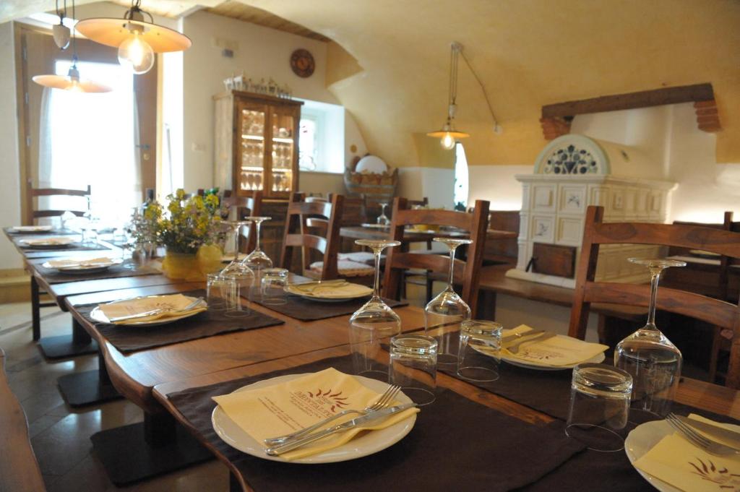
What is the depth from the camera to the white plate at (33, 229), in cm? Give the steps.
Edge pixels: (7, 229), (53, 228)
Real span across the line of sight ≈ 30.5 cm
Span in the image = sqrt((53 - 7)^2 + (229 - 228)^2) = 46 px
Focal length ≈ 490 px
Depth = focal length * real span / span in the image = 490 * 30.5 / 46 = 324.9 cm
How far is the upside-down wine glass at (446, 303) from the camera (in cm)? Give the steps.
Edge pixels: (447, 238), (447, 368)
Real span across the line of sight ≈ 28.1 cm
Span in the image = 368 - 238 = 130 px
Depth = focal length * real span / span in the image = 490 * 28.1 / 130 = 105.9 cm
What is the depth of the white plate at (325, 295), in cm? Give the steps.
Edge pixels: (288, 294), (372, 291)
Real span across the line of sight ≈ 24.7 cm
Span in the image = sqrt((372 - 288)^2 + (294 - 291)^2) = 84 px
Depth = focal length * real span / span in the image = 490 * 24.7 / 84 = 144.1 cm
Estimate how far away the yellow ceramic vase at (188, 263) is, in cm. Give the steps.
Edge pixels: (162, 268), (222, 259)
Real span across the line of sight ≈ 21.8 cm
Span in the image = sqrt((222 - 162)^2 + (268 - 259)^2) = 61 px
Depth = focal length * real span / span in the image = 490 * 21.8 / 61 = 175.1 cm
